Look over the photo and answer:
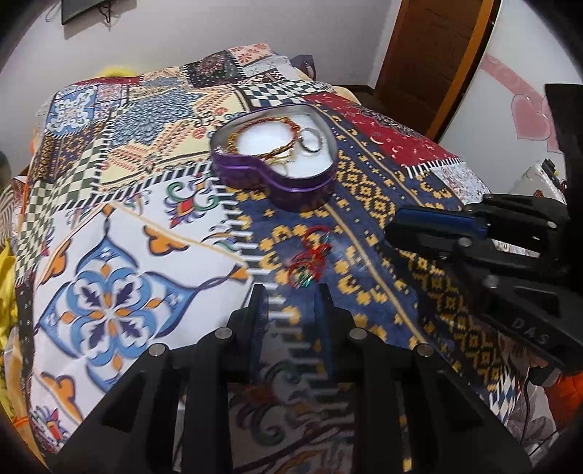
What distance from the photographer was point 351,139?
207 mm

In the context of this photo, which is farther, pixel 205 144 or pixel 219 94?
pixel 219 94

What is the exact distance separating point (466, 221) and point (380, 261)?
63 millimetres

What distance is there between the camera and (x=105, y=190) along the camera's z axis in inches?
5.70

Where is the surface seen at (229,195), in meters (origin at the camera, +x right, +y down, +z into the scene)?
(-0.049, -0.031, 0.169)

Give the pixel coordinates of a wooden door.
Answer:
[434,55]

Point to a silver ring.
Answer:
(310, 140)

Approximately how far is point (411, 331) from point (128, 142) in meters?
0.30

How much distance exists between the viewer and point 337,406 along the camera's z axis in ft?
0.30

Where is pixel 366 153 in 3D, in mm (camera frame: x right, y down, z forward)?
(71, -78, 196)

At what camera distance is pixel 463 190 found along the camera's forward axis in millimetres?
189

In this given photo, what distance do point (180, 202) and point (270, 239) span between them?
7.9 centimetres

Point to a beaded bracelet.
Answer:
[272, 144]

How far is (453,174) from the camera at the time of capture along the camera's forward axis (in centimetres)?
20.5

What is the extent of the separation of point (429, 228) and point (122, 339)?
181mm

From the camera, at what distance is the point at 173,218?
0.15 meters

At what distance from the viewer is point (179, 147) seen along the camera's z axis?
0.18 metres

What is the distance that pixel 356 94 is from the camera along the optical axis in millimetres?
1726

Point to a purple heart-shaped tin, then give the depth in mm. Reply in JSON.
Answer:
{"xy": [292, 186], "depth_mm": 142}

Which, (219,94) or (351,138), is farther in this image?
(219,94)

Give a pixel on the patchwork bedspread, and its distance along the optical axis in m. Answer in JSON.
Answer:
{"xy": [120, 255], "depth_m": 0.122}
